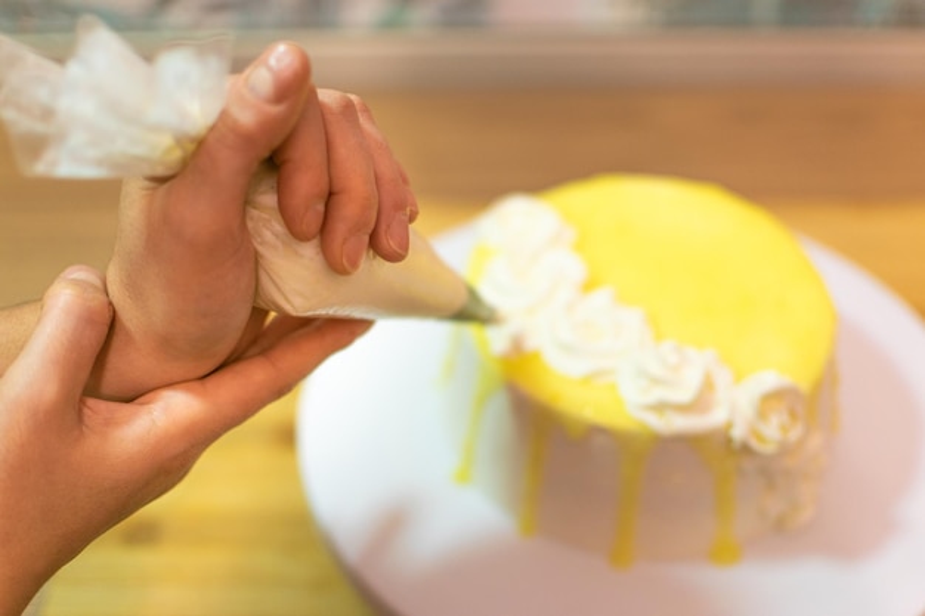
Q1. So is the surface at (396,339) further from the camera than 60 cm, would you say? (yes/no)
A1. yes

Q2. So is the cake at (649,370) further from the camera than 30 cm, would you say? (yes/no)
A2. yes

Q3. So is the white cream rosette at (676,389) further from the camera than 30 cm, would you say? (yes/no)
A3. yes

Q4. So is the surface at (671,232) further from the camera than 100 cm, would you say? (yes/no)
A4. no

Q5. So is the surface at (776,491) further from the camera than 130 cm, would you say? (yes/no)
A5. no

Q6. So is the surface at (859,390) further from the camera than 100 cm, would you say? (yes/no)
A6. no

